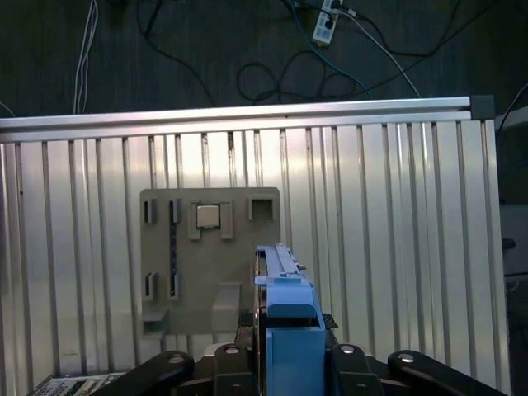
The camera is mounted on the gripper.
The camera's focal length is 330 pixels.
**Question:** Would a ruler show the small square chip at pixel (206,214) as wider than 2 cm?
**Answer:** yes

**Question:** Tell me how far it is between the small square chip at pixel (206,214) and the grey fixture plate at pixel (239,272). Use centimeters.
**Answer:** ~9.9 cm

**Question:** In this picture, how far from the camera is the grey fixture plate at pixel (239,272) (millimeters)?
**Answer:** ~488 mm

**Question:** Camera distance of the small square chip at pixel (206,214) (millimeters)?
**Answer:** ~475 mm

